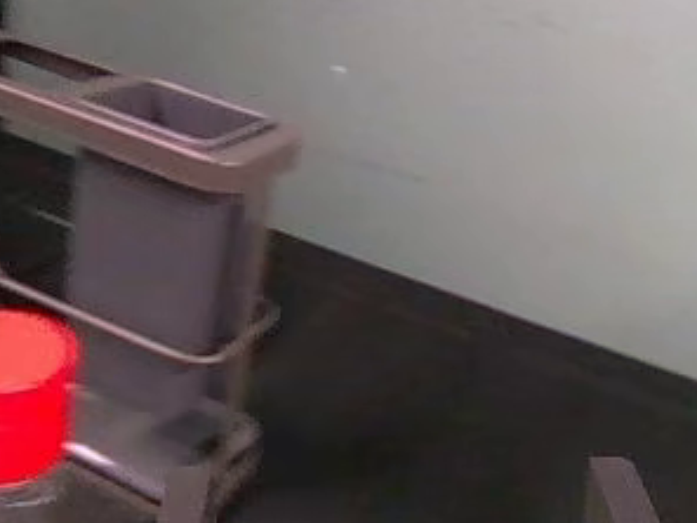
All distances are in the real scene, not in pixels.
1. Distance of point (x=60, y=76) relative to point (x=297, y=213)?
I get 0.616 metres.
2. Along the viewing direction, how far away is point (x=243, y=274)?
Point (x=243, y=274) sits about 0.363 metres away.
3. How far away does point (x=111, y=446) sit from the point where this was shot?
I'd estimate 0.404 metres.
4. need distance point (x=335, y=184) to point (x=111, y=446)
I get 0.596 metres.
5. From the camera's point of view, is point (x=297, y=213) or point (x=198, y=166) farther away?
Point (x=297, y=213) is the more distant one.
6. i need the depth for point (x=60, y=76)
0.393 metres.
